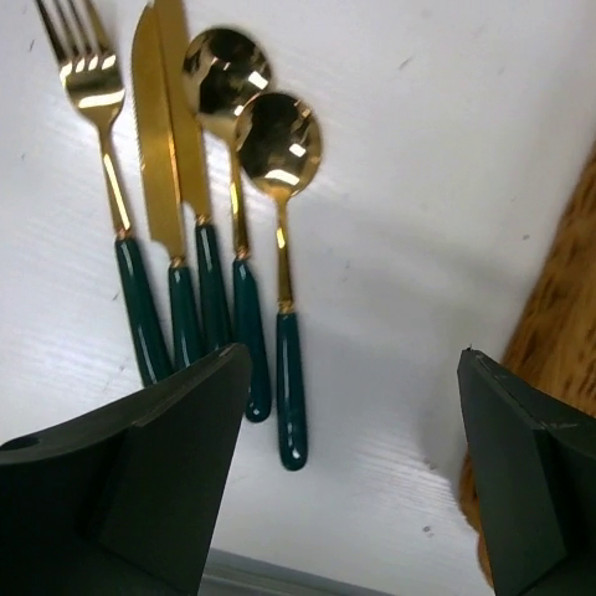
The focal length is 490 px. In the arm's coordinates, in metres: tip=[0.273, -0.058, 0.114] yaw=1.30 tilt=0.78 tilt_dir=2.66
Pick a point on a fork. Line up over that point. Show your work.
Fork: at (90, 73)
Spot straight below the gripper: (318, 310)
Offset right in the picture: about -0.102 m
Offset up in the picture: about 0.108 m
Picture right, in the arm's axes = (cos(yaw), sin(yaw)) = (cos(1.30), sin(1.30)) = (0.267, 0.964)
Picture up, in the arm's axes = (-sin(yaw), cos(yaw)) = (-0.964, 0.267)
Move = offset right * picture right + offset up * picture up = -0.102 * (0.267, 0.964) + 0.108 * (-0.964, 0.267) = (-0.131, -0.069) m
New position = tip + move = (0.273, -0.058) + (-0.131, -0.069) = (0.142, -0.127) m
Distance to move = sqrt((-0.131)^2 + (-0.069)^2) = 0.148 m
Lined up before moving (within 0.02 m)? 0.148 >= 0.02, so no
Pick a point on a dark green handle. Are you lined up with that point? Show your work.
Dark green handle: at (250, 334)
Spot straight below the gripper: (318, 310)
Offset right in the picture: about -0.034 m
Offset up in the picture: about -0.011 m
Picture right, in the arm's axes = (cos(yaw), sin(yaw)) = (cos(1.30), sin(1.30)) = (0.267, 0.964)
Picture up, in the arm's axes = (-sin(yaw), cos(yaw)) = (-0.964, 0.267)
Move = offset right * picture right + offset up * picture up = -0.034 * (0.267, 0.964) + (-0.011) * (-0.964, 0.267) = (0.002, -0.036) m
New position = tip + move = (0.273, -0.058) + (0.002, -0.036) = (0.275, -0.094) m
Distance to move = sqrt(0.002^2 + (-0.036)^2) = 0.036 m
Lined up (within 0.02 m)? 0.036 >= 0.02, so no
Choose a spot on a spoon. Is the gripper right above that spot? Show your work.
Spoon: at (279, 143)
Spot straight below the gripper: (318, 310)
Offset right in the picture: about -0.018 m
Offset up in the picture: about 0.081 m
Picture right, in the arm's axes = (cos(yaw), sin(yaw)) = (cos(1.30), sin(1.30)) = (0.267, 0.964)
Picture up, in the arm's axes = (-sin(yaw), cos(yaw)) = (-0.964, 0.267)
Move = offset right * picture right + offset up * picture up = -0.018 * (0.267, 0.964) + 0.081 * (-0.964, 0.267) = (-0.083, 0.004) m
New position = tip + move = (0.273, -0.058) + (-0.083, 0.004) = (0.190, -0.054) m
Distance to move = sqrt((-0.083)^2 + 0.004^2) = 0.083 m
Lined up (within 0.02 m)? 0.083 >= 0.02, so no
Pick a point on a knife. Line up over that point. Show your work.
Knife: at (155, 139)
Spot straight below the gripper: (318, 310)
Offset right in the picture: about -0.074 m
Offset up in the picture: about 0.081 m
Picture right, in the arm's axes = (cos(yaw), sin(yaw)) = (cos(1.30), sin(1.30)) = (0.267, 0.964)
Picture up, in the arm's axes = (-sin(yaw), cos(yaw)) = (-0.964, 0.267)
Move = offset right * picture right + offset up * picture up = -0.074 * (0.267, 0.964) + 0.081 * (-0.964, 0.267) = (-0.098, -0.050) m
New position = tip + move = (0.273, -0.058) + (-0.098, -0.050) = (0.175, -0.108) m
Distance to move = sqrt((-0.098)^2 + (-0.050)^2) = 0.110 m
Lined up before moving (within 0.02 m)? 0.110 >= 0.02, so no
